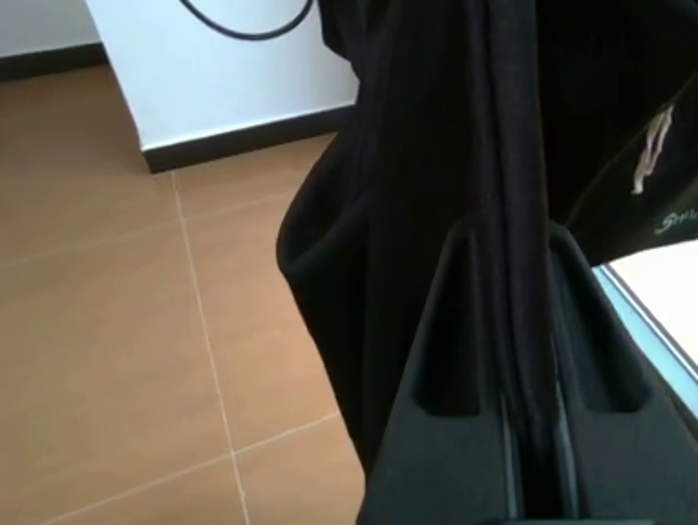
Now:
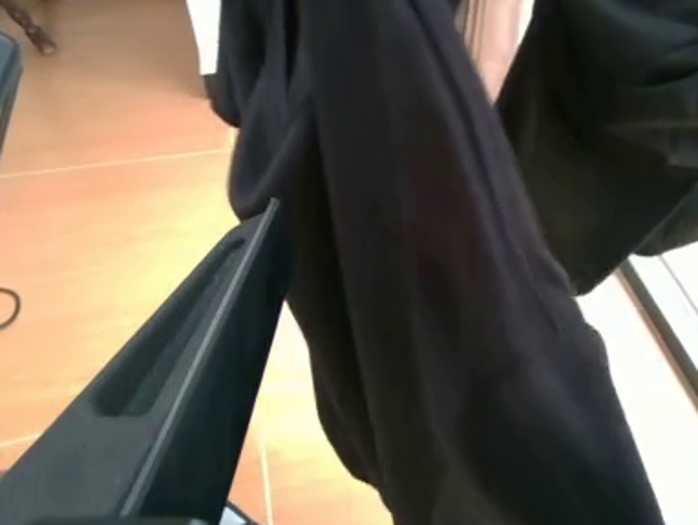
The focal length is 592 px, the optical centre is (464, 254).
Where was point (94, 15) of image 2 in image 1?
[26, 107]
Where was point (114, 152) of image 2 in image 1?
[62, 240]
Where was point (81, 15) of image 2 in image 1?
[12, 109]
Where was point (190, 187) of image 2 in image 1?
[144, 263]
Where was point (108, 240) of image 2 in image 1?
[66, 327]
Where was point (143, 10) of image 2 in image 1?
[75, 96]
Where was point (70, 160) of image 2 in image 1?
[18, 253]
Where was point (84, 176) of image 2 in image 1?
[35, 267]
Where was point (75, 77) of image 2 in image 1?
[15, 171]
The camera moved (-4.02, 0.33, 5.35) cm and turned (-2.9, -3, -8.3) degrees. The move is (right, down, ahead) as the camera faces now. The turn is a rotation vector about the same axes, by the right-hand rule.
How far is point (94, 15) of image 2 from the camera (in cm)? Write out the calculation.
In image 1: (26, 107)
Lens distortion: too large to triangulate
Depth by eye ≈ 213.7 cm
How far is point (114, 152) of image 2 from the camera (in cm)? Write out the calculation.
In image 1: (62, 240)
Lens distortion: small
With the camera's turn undone = (62, 240) rotated by (2.9, 3, 8.3) degrees = (112, 157)
Parallax in y = 157 - 152 = 5 px, too small to triangulate
Depth by eye ≈ 169.2 cm
